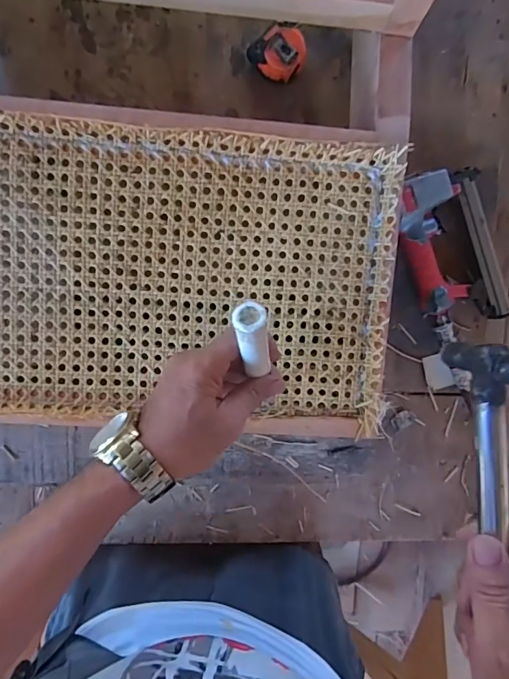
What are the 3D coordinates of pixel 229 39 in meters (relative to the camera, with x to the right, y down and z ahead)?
(-0.030, -0.355, 0.530)

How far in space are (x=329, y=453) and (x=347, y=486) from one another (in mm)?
109

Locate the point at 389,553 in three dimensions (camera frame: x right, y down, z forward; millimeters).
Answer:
(425, 670, 1405)

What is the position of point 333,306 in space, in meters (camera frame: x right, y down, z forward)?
(0.082, -0.034, 0.461)

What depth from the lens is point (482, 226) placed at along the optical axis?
546 mm

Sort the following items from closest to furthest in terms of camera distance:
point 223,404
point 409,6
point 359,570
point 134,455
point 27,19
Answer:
point 134,455 < point 223,404 < point 409,6 < point 27,19 < point 359,570

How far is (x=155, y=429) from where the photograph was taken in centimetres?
31.9

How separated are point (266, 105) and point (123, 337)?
0.330 meters

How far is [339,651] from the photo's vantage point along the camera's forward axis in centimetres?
48.6

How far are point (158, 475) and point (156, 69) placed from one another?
0.469 metres

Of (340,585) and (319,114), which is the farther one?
(340,585)

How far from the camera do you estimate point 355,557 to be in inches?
54.96

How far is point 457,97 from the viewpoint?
0.559 m

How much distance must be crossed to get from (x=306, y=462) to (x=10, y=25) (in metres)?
0.601

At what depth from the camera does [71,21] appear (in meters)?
0.515

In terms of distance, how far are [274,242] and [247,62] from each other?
24.7 centimetres

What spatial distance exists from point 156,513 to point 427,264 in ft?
1.530

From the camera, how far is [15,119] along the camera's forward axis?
0.402 m

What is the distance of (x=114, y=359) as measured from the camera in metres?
0.454

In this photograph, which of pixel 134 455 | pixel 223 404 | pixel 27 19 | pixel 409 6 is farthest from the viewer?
pixel 27 19

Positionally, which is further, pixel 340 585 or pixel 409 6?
pixel 340 585

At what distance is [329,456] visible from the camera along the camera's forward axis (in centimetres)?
51.6
